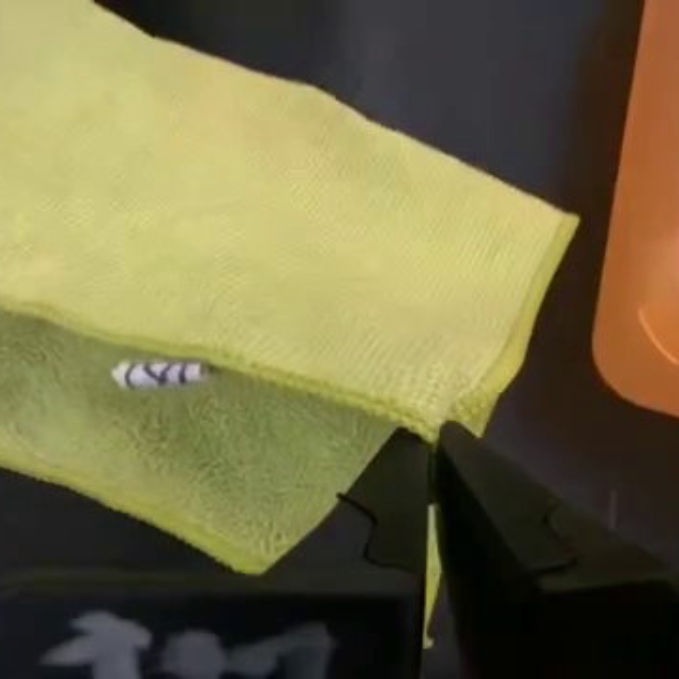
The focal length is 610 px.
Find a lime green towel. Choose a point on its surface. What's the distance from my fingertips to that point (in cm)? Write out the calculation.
Where the fingertips would meet: pixel (426, 446), depth ≈ 10.9 cm
Lime green towel: pixel (70, 200), depth ≈ 17.9 cm
Forward = object depth − fingertip depth = 17.9 − 10.9 = 7.0 cm
Right of the fingertips ≈ -9.8 cm
Down from the fingertips ≈ -6.0 cm
Distance = √(forward² + right² + down²) = √(7.0² + (-9.8)² + (-6.0)²) = 13.5 cm
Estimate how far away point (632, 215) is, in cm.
18.5
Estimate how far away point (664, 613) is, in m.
0.037
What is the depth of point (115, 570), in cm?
16.6
